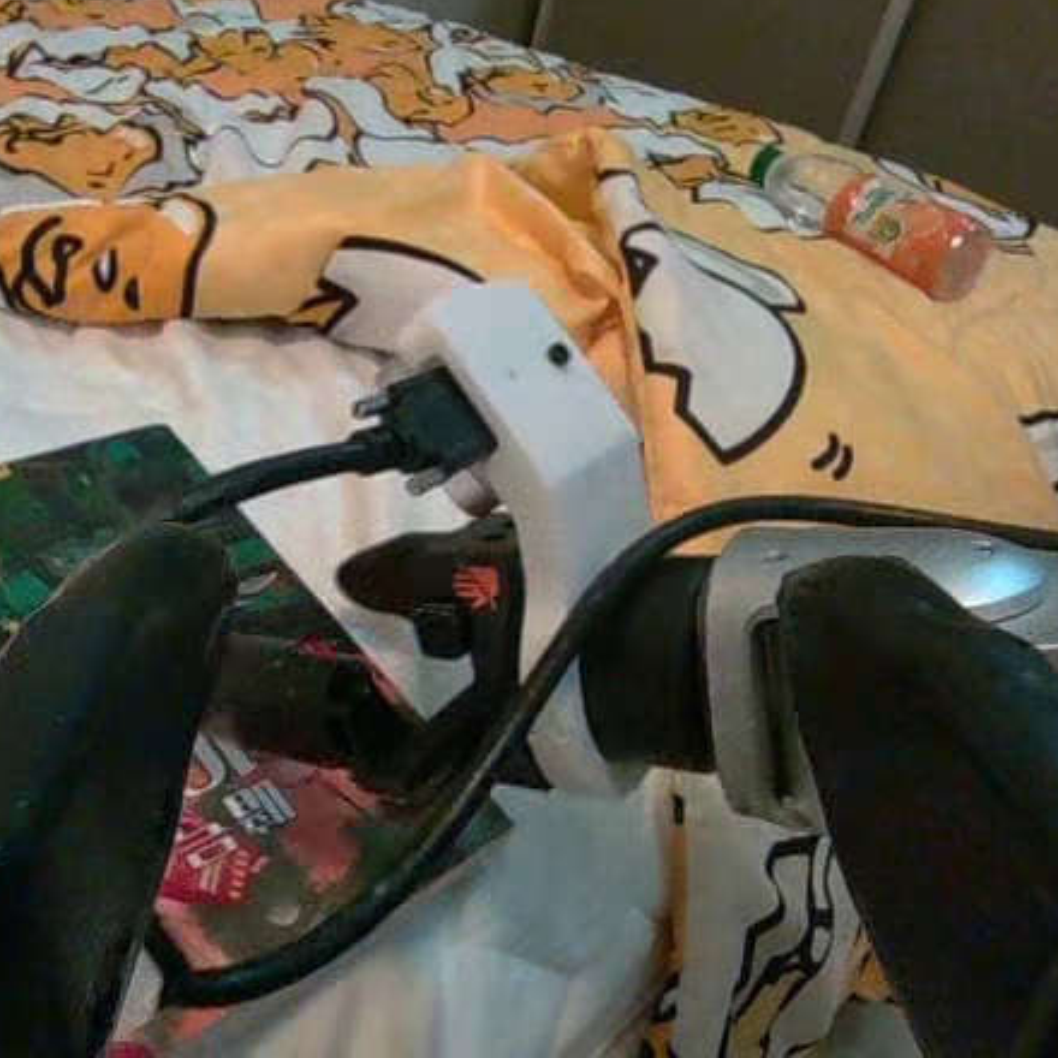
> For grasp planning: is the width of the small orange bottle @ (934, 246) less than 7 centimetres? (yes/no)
Yes
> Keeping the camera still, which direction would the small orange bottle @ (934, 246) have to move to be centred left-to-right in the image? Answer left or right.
Left
